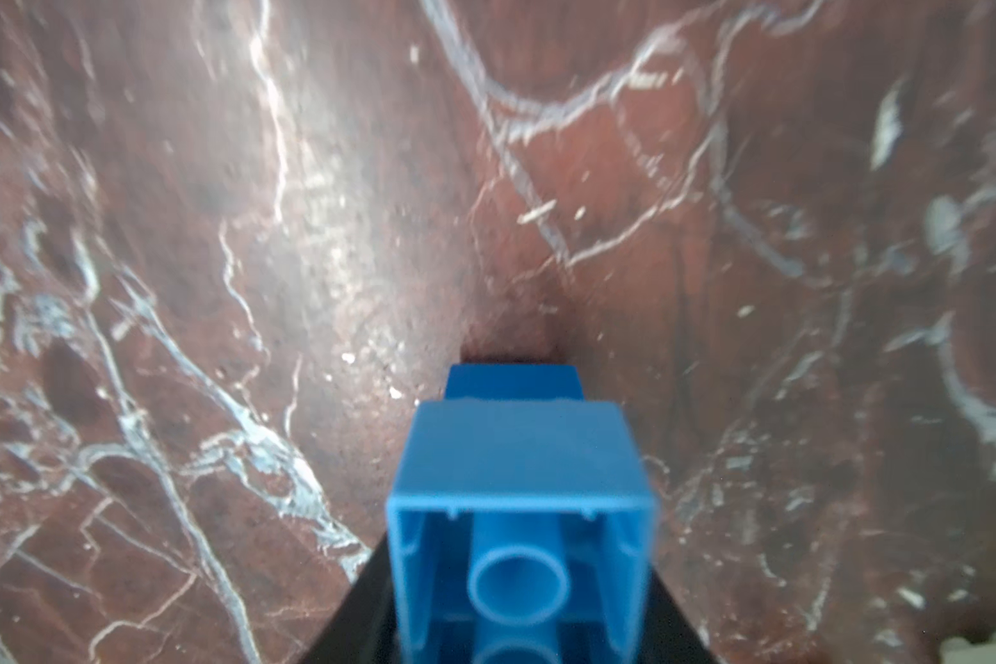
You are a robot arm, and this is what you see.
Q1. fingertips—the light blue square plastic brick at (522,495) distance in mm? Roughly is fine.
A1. 52

